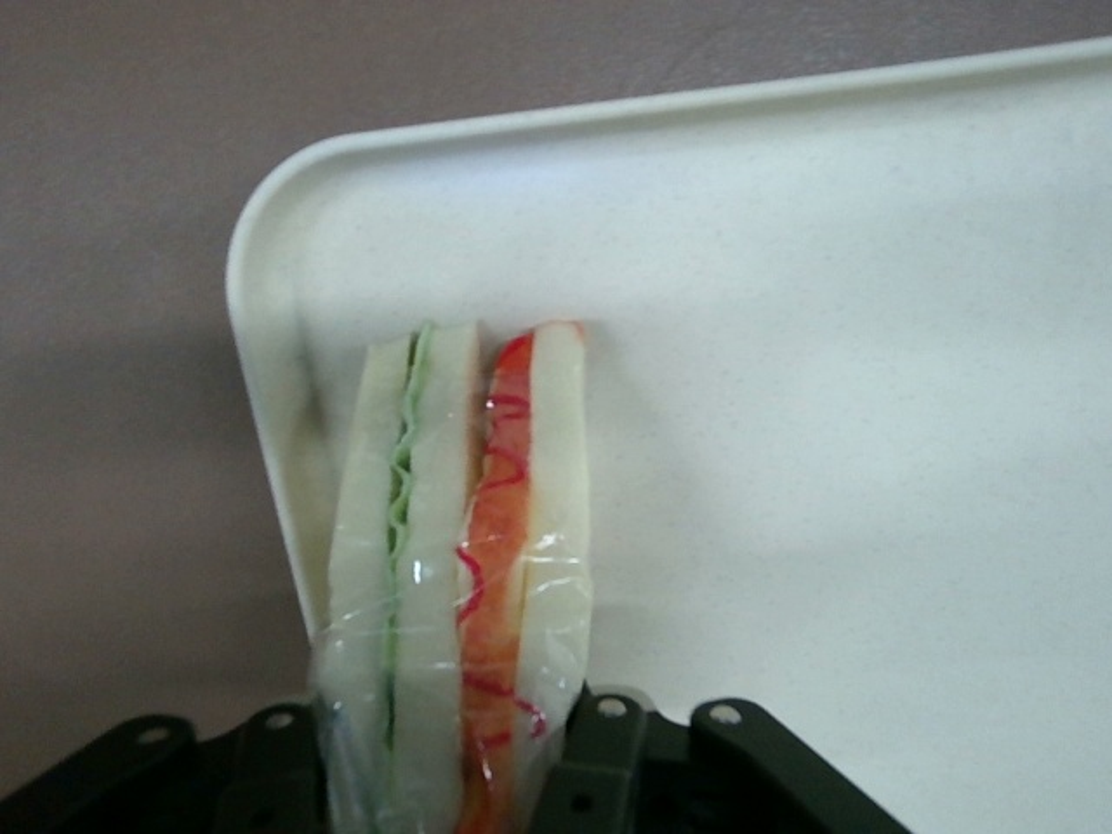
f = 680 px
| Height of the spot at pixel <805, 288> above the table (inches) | 0 |
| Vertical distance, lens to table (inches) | 7 |
